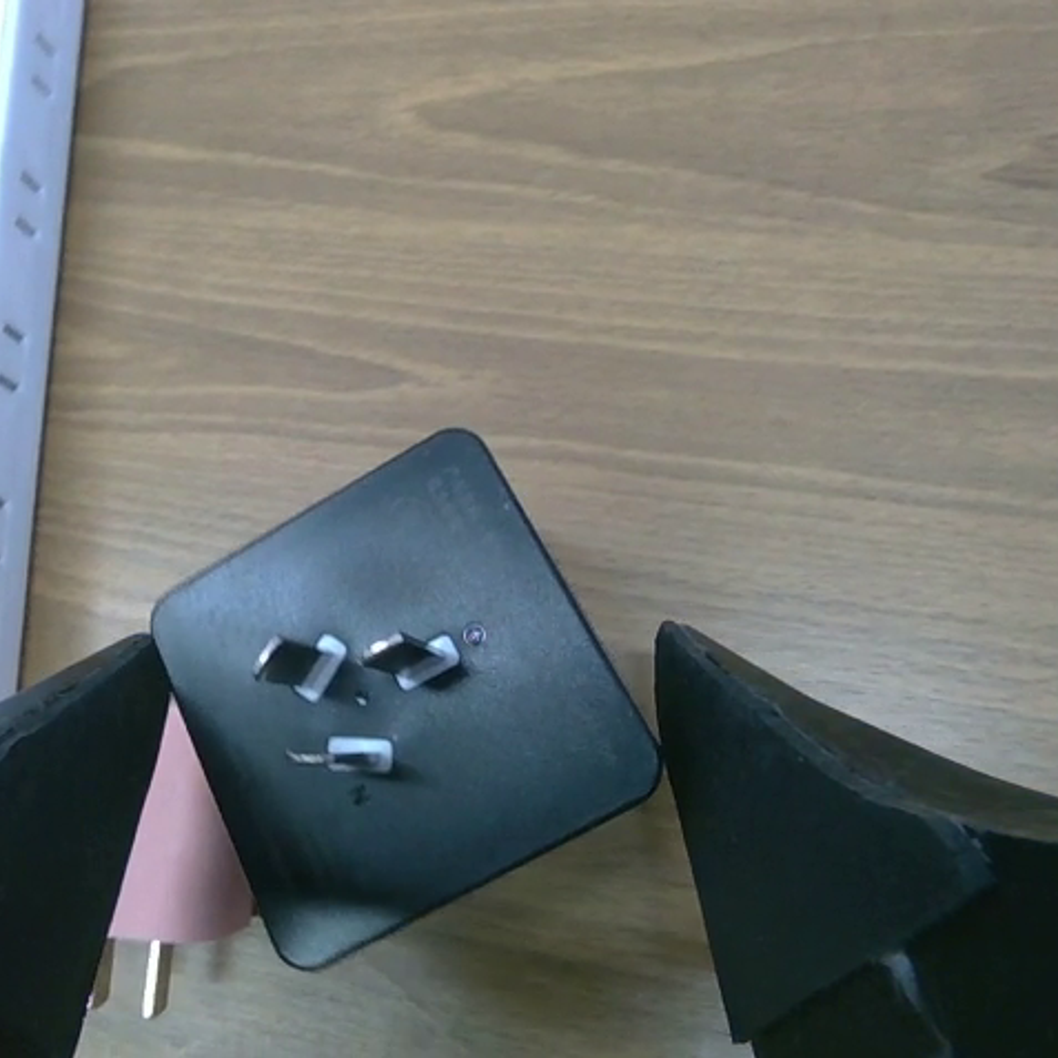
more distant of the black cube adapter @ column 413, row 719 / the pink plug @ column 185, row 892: The pink plug
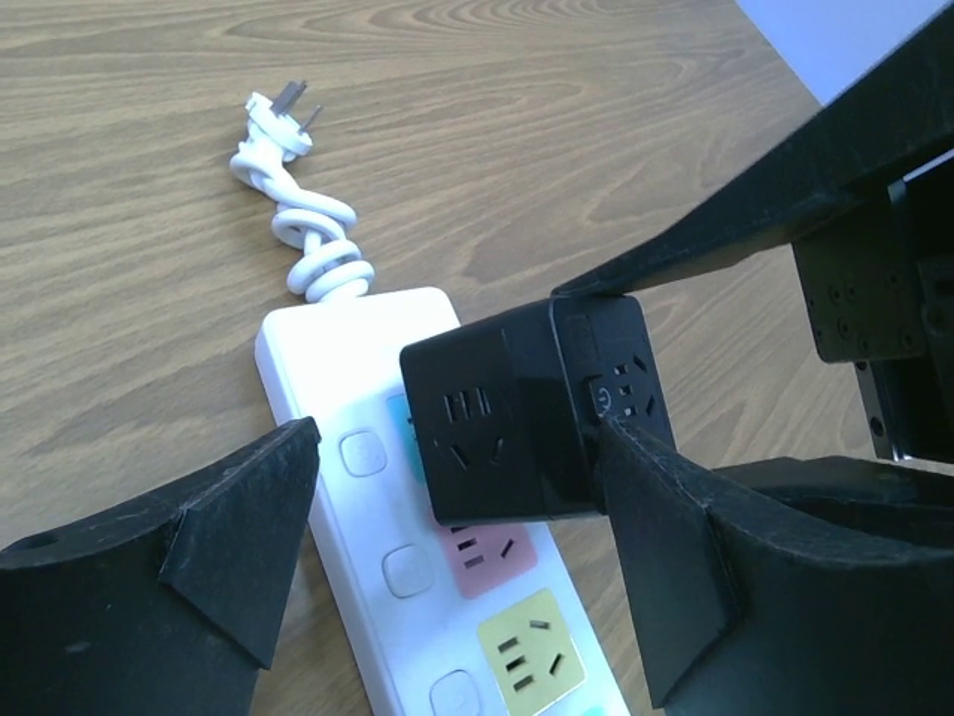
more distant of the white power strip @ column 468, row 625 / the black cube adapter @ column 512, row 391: The white power strip
